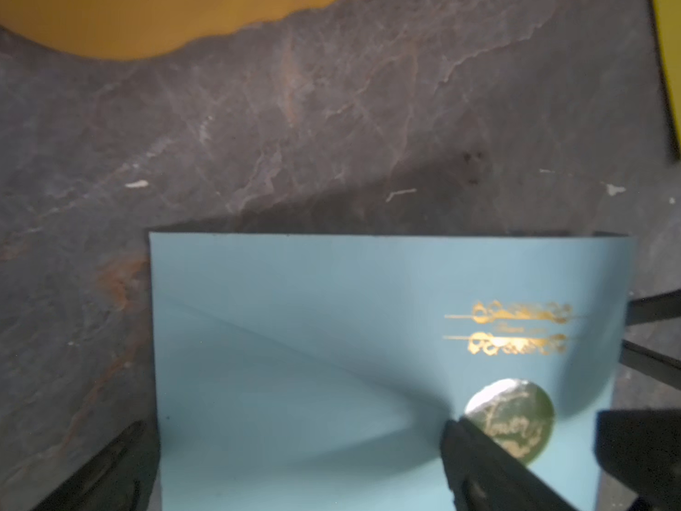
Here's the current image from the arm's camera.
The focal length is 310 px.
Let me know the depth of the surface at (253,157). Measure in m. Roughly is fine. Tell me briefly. Maybe 0.09m.
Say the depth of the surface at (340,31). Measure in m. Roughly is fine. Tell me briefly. 0.10m, roughly.
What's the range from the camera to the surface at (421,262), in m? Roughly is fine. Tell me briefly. That's 0.11m.
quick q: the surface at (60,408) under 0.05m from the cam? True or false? False
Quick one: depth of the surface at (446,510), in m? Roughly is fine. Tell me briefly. 0.13m.
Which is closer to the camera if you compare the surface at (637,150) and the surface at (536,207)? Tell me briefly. I'd say the surface at (536,207).
